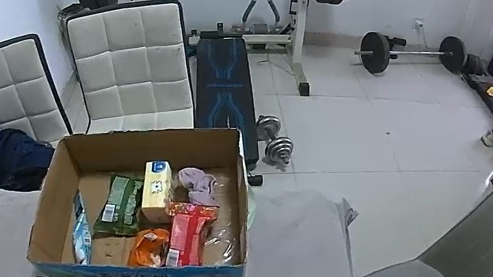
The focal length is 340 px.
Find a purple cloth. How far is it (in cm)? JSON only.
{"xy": [199, 182], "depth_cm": 57.5}
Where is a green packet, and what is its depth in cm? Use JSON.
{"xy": [119, 217], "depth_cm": 56.2}
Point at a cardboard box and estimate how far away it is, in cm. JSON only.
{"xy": [85, 162], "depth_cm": 63.7}
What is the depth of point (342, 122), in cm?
167.3
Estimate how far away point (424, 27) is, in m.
1.872
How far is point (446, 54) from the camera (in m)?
1.921
